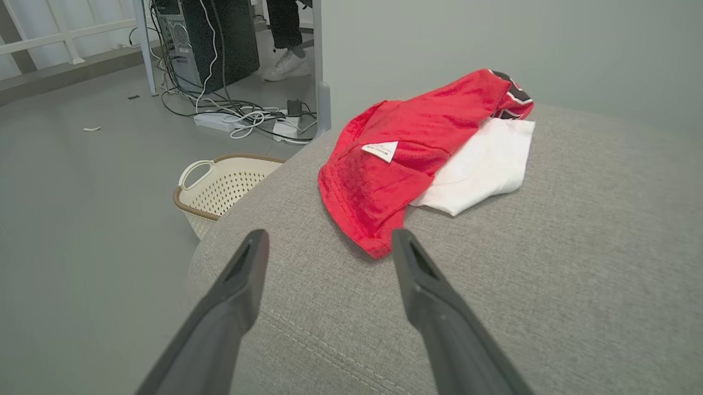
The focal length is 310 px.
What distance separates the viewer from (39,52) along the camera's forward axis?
62.93 inches

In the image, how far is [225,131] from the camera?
1.210 m

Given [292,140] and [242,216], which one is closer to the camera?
[242,216]

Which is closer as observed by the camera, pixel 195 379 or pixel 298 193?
pixel 195 379

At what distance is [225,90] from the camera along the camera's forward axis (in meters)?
1.575

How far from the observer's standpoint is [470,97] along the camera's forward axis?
1.022ft

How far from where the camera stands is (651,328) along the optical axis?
0.566 feet

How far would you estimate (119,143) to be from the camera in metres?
1.108

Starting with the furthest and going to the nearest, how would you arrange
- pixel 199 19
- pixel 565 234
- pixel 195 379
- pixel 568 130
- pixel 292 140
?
pixel 199 19 → pixel 292 140 → pixel 568 130 → pixel 565 234 → pixel 195 379

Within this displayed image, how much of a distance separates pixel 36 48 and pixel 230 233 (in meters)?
2.260

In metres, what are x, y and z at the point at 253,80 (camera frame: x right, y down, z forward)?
(-0.548, -0.652, 1.745)

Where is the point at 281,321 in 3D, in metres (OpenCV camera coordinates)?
(-0.047, 0.083, 0.201)

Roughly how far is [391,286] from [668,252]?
19.2 centimetres

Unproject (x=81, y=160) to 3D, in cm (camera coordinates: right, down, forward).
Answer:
(-92.9, -13.0, 101.2)

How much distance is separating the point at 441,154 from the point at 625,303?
0.513ft

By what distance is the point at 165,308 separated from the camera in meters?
0.566

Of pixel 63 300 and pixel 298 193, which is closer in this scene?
pixel 298 193

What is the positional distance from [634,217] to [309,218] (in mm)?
251

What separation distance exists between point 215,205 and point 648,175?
76.5 cm

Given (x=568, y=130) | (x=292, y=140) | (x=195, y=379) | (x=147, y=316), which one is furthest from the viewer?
(x=292, y=140)

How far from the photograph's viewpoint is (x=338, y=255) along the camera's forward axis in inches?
9.00

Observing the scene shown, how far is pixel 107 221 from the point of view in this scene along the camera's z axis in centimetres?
76.4

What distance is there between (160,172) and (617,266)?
3.595ft
